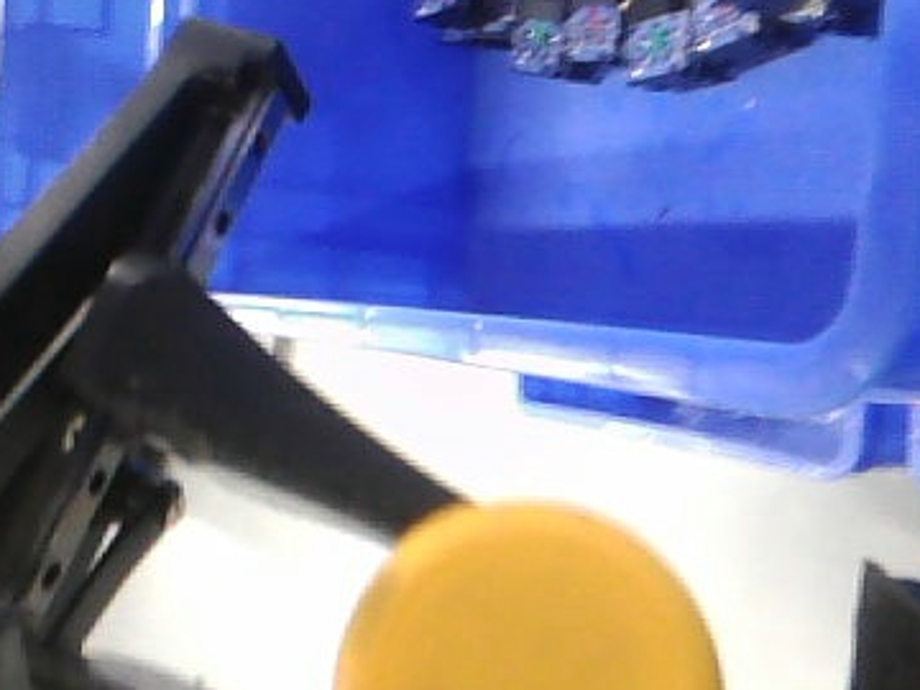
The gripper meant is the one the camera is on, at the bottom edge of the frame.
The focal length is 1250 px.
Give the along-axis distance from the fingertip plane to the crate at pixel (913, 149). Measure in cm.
Estimated 11.7 centimetres.

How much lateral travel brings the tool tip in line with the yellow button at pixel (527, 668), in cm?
It's 0.8 centimetres to the right.

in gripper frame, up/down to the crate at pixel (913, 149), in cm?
Roughly 2.6 centimetres up.

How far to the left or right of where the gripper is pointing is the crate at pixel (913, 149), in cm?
8.5 centimetres to the right to line up with the crate at pixel (913, 149).

